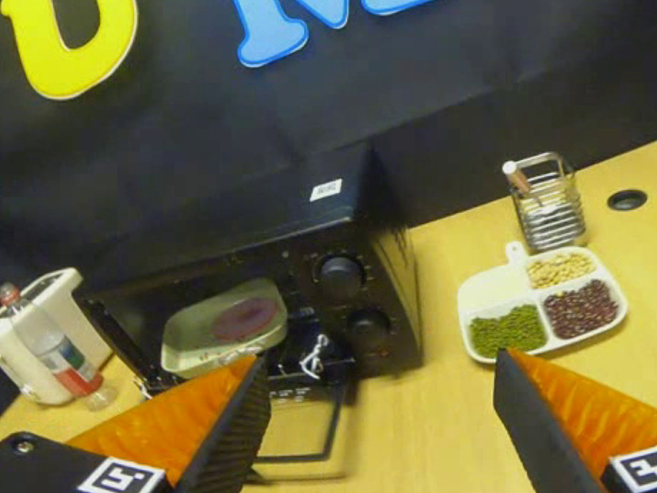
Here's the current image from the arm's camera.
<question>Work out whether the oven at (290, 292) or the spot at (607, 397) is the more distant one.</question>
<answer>oven at (290, 292)</answer>
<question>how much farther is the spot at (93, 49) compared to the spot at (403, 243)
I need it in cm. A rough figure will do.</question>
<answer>10</answer>
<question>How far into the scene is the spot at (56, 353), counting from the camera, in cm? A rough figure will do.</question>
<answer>51</answer>
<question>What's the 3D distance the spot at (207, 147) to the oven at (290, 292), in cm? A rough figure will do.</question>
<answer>40</answer>
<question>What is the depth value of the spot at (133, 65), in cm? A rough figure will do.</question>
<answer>66</answer>
